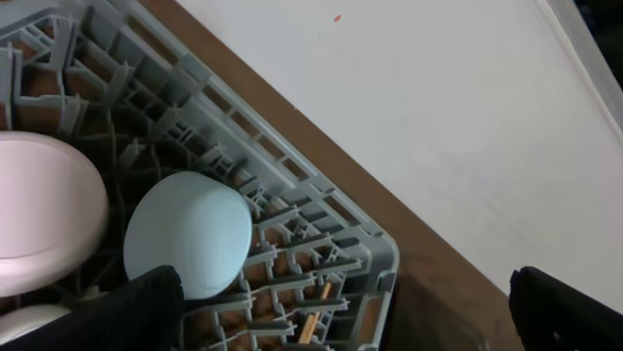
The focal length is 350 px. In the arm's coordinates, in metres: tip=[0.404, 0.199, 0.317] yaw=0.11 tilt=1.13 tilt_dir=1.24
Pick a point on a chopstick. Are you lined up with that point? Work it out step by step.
Chopstick: at (311, 322)
Where the gripper would land if lowered vertically: (99, 329)
Gap right in the picture ≈ 0.230 m
Gap up in the picture ≈ 0.020 m
Picture right, in the arm's axes = (cos(yaw), sin(yaw)) = (cos(0.11), sin(0.11)) = (0.994, 0.110)
Picture up, in the arm's axes = (-sin(yaw), cos(yaw)) = (-0.110, 0.994)
Move = gap right × picture right + gap up × picture up = 0.230 × (0.994, 0.110) + 0.020 × (-0.110, 0.994) = (0.226, 0.045) m
Target = tip + move = (0.404, 0.199) + (0.226, 0.045) = (0.630, 0.244) m
Length of the move = √(0.226² + 0.045²) = 0.230 m
Lined up (within 0.02 m)? 0.230 ≥ 0.02, so no
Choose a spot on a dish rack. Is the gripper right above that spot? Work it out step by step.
Dish rack: at (108, 88)
Where the gripper would land if lowered vertically: (99, 329)
Gap right in the picture ≈ -0.064 m (measured parallel to the ground, though from here the point appears right of the landing spot)
Gap up in the picture ≈ 0.214 m
Picture right, in the arm's axes = (cos(yaw), sin(yaw)) = (cos(0.11), sin(0.11)) = (0.994, 0.110)
Picture up, in the arm's axes = (-sin(yaw), cos(yaw)) = (-0.110, 0.994)
Move = gap right × picture right + gap up × picture up = -0.064 × (0.994, 0.110) + 0.214 × (-0.110, 0.994) = (-0.087, 0.206) m
Target = tip + move = (0.404, 0.199) + (-0.087, 0.206) = (0.317, 0.405) m
Length of the move = √((-0.087)² + 0.206²) = 0.224 m
Lined up (within 0.02 m)? 0.224 ≥ 0.02, so no
